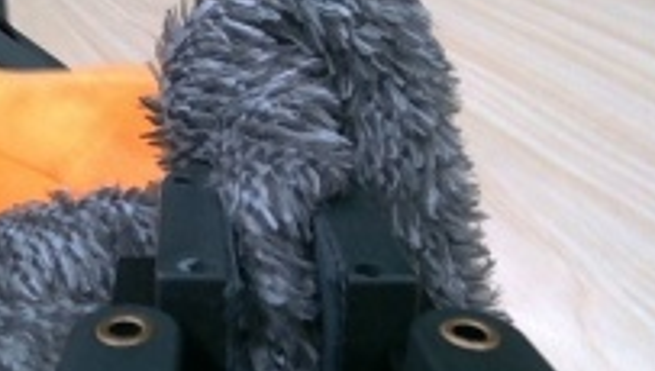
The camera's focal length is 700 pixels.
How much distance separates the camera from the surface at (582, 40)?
~33.3 cm
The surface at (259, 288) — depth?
~8.3 cm
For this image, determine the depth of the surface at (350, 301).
~7.5 cm
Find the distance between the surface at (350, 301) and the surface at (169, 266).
~1.9 cm
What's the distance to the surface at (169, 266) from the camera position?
~7.3 cm
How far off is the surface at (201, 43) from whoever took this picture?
~9.0 cm
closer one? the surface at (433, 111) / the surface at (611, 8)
the surface at (433, 111)
